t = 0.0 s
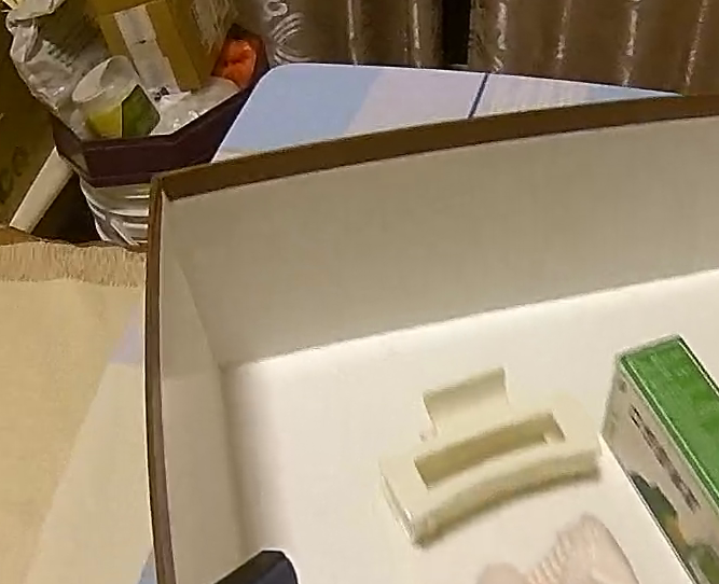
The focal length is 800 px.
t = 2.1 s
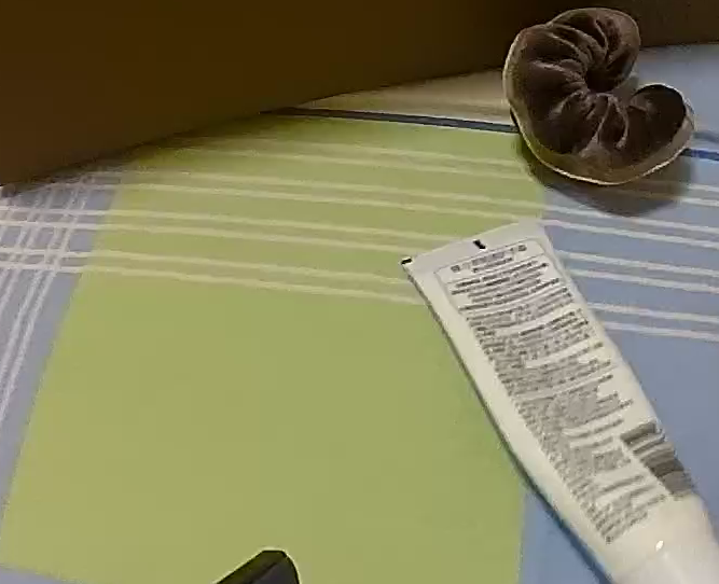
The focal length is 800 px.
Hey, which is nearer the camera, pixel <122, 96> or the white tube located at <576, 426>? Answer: the white tube located at <576, 426>
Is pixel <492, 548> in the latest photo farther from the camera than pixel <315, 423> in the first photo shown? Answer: no
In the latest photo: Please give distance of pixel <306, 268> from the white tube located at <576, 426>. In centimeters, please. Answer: 9.7 cm
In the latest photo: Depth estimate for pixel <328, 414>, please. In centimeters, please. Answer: 22.2 cm
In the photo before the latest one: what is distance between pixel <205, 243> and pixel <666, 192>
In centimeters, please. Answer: 20.7 cm
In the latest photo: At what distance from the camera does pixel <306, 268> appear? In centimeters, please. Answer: 24.9 cm
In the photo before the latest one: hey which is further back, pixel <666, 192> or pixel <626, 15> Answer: pixel <626, 15>
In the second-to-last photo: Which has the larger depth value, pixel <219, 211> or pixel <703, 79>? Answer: pixel <703, 79>
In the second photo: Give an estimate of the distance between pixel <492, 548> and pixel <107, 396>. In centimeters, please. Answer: 12.0 cm
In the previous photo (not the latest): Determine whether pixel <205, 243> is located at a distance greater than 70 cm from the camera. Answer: no
